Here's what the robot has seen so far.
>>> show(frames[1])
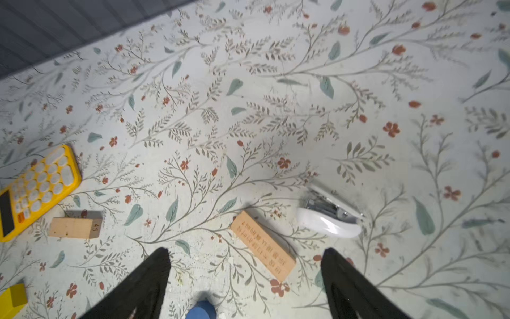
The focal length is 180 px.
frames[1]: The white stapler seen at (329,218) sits 115 mm from the gripper's fingertips.
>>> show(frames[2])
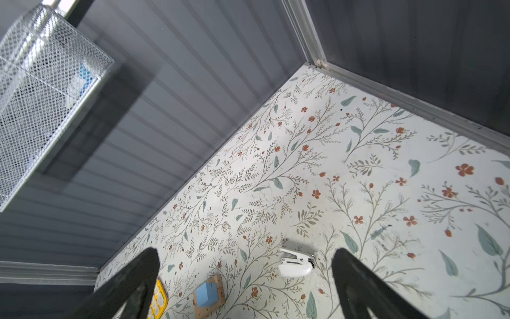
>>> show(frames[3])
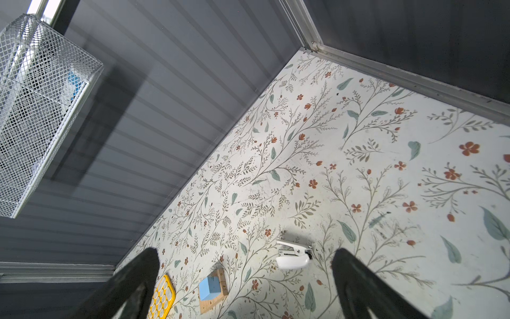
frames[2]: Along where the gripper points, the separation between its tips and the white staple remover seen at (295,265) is 123 mm.
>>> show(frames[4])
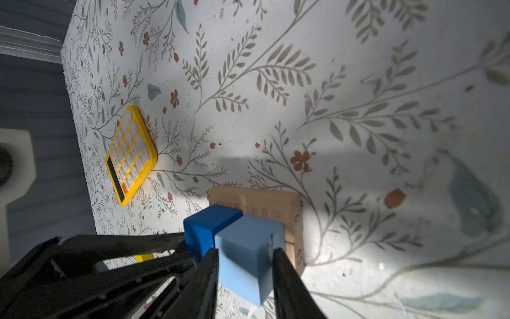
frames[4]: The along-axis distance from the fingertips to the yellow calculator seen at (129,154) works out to 159 mm.
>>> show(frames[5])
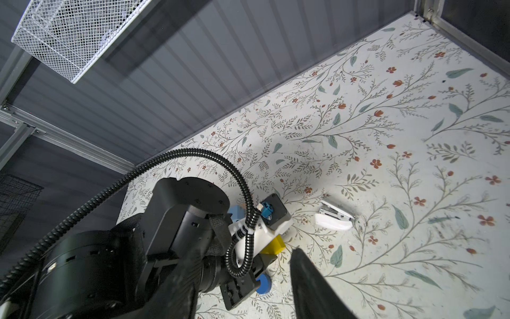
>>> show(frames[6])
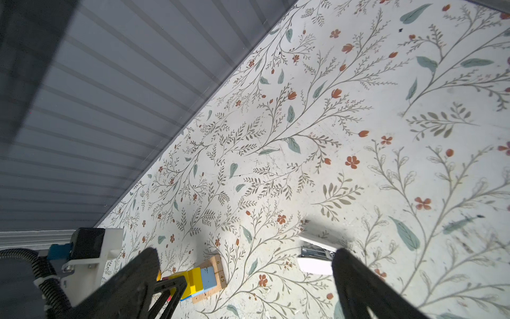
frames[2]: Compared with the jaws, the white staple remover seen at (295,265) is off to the right.
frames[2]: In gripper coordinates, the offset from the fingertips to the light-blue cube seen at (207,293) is 73 mm to the left, 293 mm down and 135 mm forward.
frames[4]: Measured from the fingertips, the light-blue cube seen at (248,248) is 10 mm away.
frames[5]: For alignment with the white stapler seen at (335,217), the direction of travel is right.
